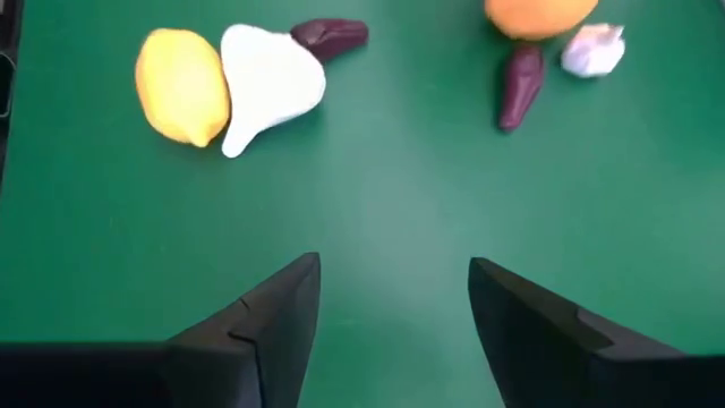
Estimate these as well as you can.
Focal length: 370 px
1. Before approaching the yellow lemon at (179, 74), how far must I move horizontally and vertically to be lined up? Reply in plain English.
10.6 centimetres to the left and 5.3 centimetres up in the gripper frame.
2. In which direction and by how much should the end effector translate sideways to align with the eggplant at (525, 68)? Tell me briefly.
That's 9.2 centimetres to the right.
3. In the approach direction, what's the distance between the fingertips and the yellow lemon at (179, 74)? Tell me briefly.
10.5 centimetres more.
4. Along the approach axis only, how far from the fingertips to the eggplant at (525, 68)? Tell me briefly.
15.1 centimetres along the approach axis.
5. What up/down adjustment of the end effector, in its own frame, centers it on the eggplant at (525, 68)? Tell me briefly.
Should be 5.6 centimetres up.
